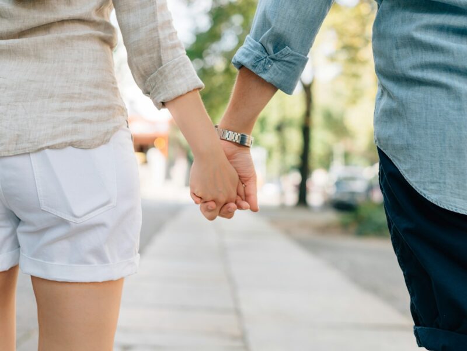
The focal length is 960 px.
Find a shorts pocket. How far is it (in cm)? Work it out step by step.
Pixel: (75, 181)
Opposite edges: (34, 178), (115, 183)
Apparent span = √((115 - 34)² + (183 - 178)²) = 81 px
Physical span ≈ 13.5 cm
Distance from the camera = focal length × physical span / apparent span = 960 × 13.5 / 81 = 160.0 cm
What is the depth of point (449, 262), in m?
1.56
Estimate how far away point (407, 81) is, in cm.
161.8
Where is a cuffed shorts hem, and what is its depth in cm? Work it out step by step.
Pixel: (79, 269)
Opposite edges: (20, 268), (137, 271)
Apparent span = √((137 - 20)² + (271 - 268)²) = 117 px
Physical span ≈ 19.4 cm
Distance from the camera = focal length × physical span / apparent span = 960 × 19.4 / 117 = 159.2 cm
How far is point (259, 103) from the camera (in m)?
1.94
